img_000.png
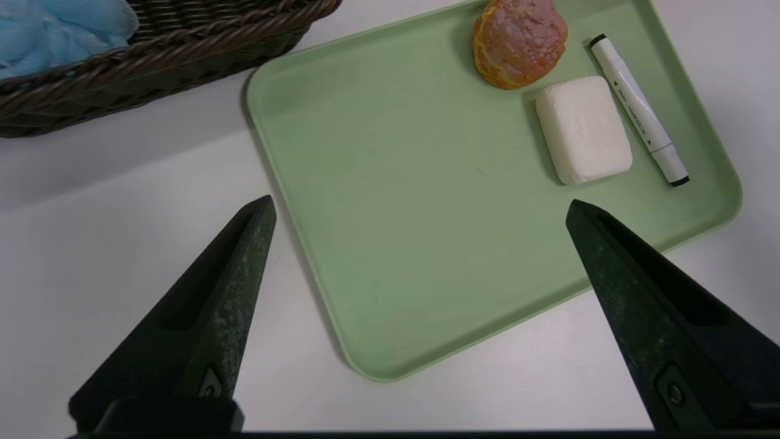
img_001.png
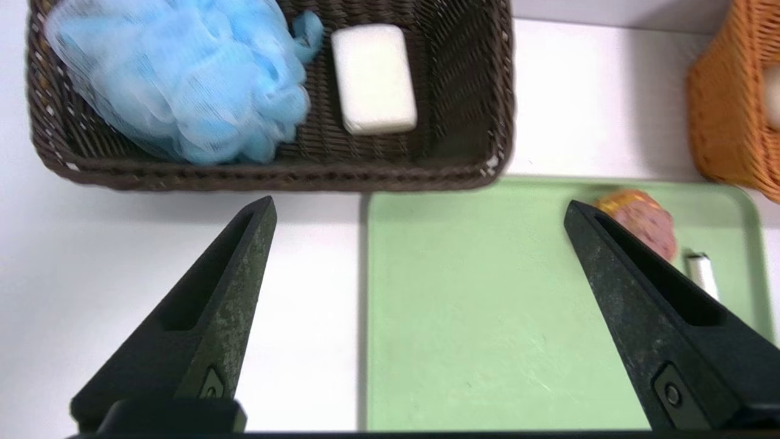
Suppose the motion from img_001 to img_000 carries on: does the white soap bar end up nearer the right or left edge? right
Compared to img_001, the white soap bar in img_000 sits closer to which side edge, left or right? right
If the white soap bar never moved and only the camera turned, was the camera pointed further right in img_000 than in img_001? no
